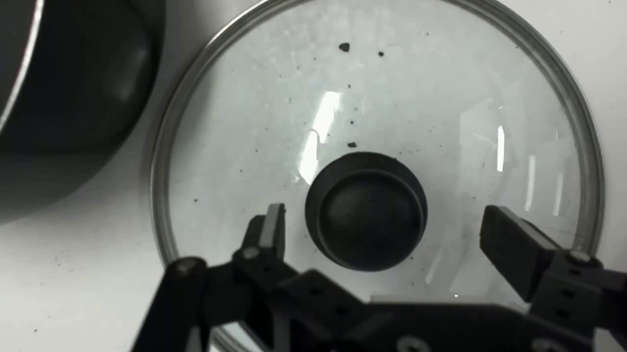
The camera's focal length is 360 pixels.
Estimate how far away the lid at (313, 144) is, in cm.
20.5
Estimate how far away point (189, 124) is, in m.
0.219
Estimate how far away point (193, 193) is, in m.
0.223
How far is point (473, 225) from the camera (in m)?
0.208
